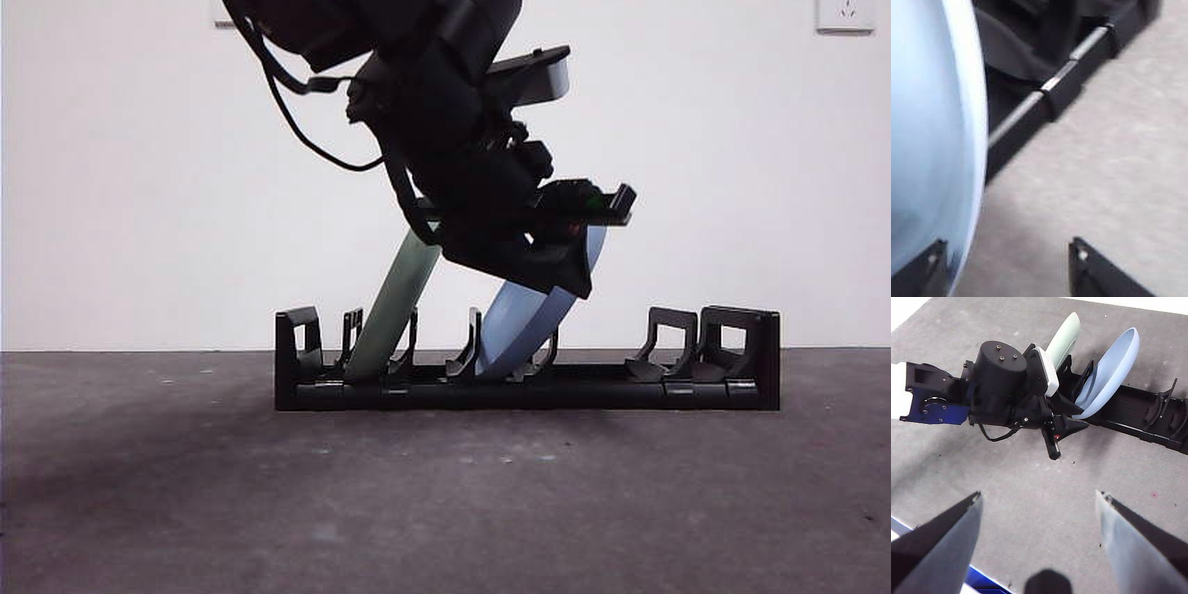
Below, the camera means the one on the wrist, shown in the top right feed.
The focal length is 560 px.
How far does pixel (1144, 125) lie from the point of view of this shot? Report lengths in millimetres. 270 millimetres or so.
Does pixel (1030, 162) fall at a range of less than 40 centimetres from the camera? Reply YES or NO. YES.
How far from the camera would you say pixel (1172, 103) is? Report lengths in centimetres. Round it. Looks like 28 centimetres.
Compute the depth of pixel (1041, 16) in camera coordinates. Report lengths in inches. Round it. Approximately 11 inches.
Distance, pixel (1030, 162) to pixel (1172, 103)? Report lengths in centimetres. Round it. Roughly 8 centimetres in a straight line.
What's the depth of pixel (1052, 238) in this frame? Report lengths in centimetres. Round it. I'd estimate 24 centimetres.
